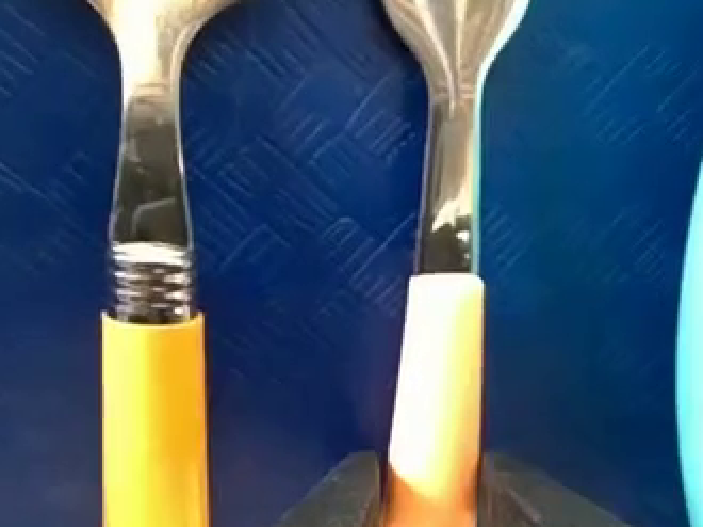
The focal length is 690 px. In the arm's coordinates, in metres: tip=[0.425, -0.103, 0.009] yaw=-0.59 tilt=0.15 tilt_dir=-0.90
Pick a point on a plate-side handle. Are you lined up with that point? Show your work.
Plate-side handle: pixel (433, 380)
Going straight down, the gripper lands at: (437, 478)
Error right in the image: about 0.000 m
Error up in the image: about 0.016 m
Image right, in the arm's axes = (cos(yaw), sin(yaw)) = (cos(-0.59), sin(-0.59)) = (0.831, -0.556)
Image up, in the arm's axes = (-sin(yaw), cos(yaw)) = (0.556, 0.831)
Move = error right * image right + error up * image up = 0.000 * (0.831, -0.556) + 0.016 * (0.556, 0.831) = (0.009, 0.013) m
Goal = tip + move = (0.425, -0.103) + (0.009, 0.013) = (0.434, -0.090) m
Distance to move = sqrt(0.009^2 + 0.013^2) = 0.016 m
Lined up (within 0.02 m)? 0.016 < 0.02, so yes
